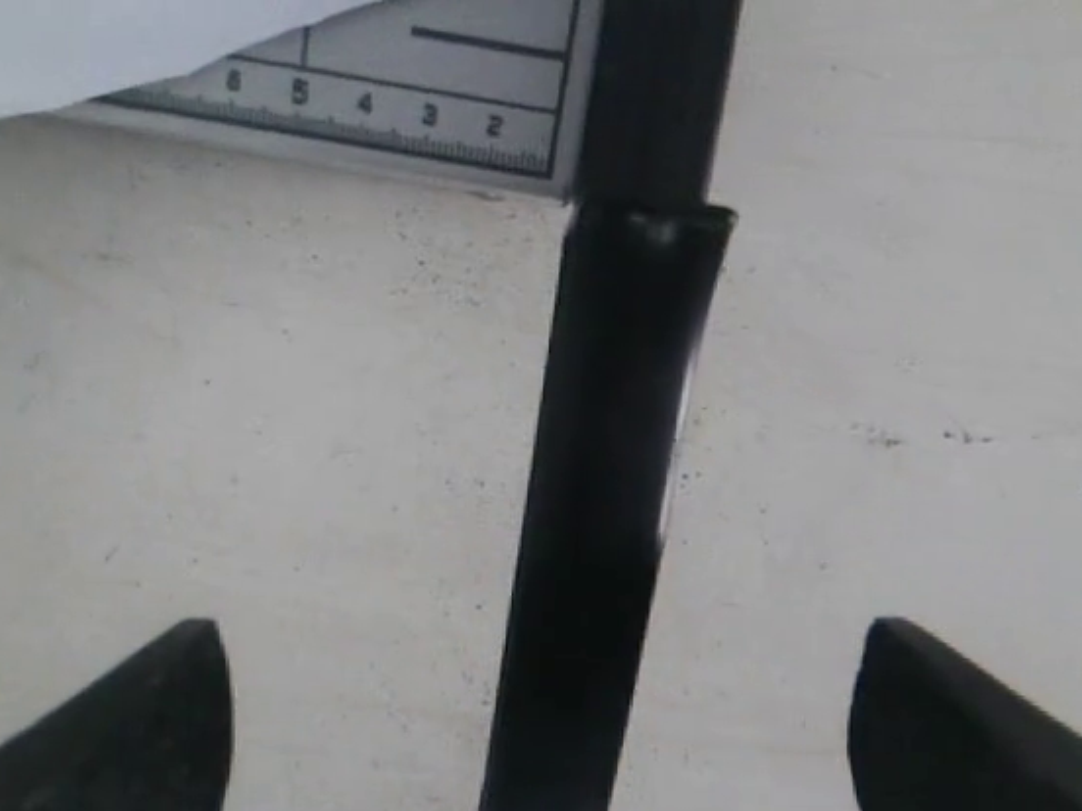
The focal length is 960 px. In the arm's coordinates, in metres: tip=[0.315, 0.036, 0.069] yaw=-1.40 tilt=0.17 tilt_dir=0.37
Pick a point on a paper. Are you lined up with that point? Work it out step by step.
Paper: at (2, 57)
Where the gripper would land: (548, 658)
Gap right in the image: about -0.085 m
Gap up in the image: about 0.080 m
Image right, in the arm's axes = (cos(yaw), sin(yaw)) = (cos(-1.40), sin(-1.40)) = (0.170, -0.985)
Image up, in the arm's axes = (-sin(yaw), cos(yaw)) = (0.985, 0.170)
Move = gap right * image right + gap up * image up = -0.085 * (0.170, -0.985) + 0.080 * (0.985, 0.170) = (0.064, 0.097) m
New position = tip + move = (0.315, 0.036) + (0.064, 0.097) = (0.379, 0.133) m
Length of the move = sqrt(0.064^2 + 0.097^2) = 0.116 m
Lined up (within 0.02 m)? 0.116 >= 0.02, so no
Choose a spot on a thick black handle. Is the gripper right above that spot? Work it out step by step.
Thick black handle: at (639, 269)
Where the gripper would land: (548, 658)
Gap right in the image: about 0.010 m
Gap up in the image: about 0.051 m
Image right, in the arm's axes = (cos(yaw), sin(yaw)) = (cos(-1.40), sin(-1.40)) = (0.170, -0.985)
Image up, in the arm's axes = (-sin(yaw), cos(yaw)) = (0.985, 0.170)
Move = gap right * image right + gap up * image up = 0.010 * (0.170, -0.985) + 0.051 * (0.985, 0.170) = (0.052, -0.001) m
New position = tip + move = (0.315, 0.036) + (0.052, -0.001) = (0.367, 0.035) m
Length of the move = sqrt(0.052^2 + (-0.001)^2) = 0.052 m
Lined up (within 0.02 m)? 0.052 >= 0.02, so no
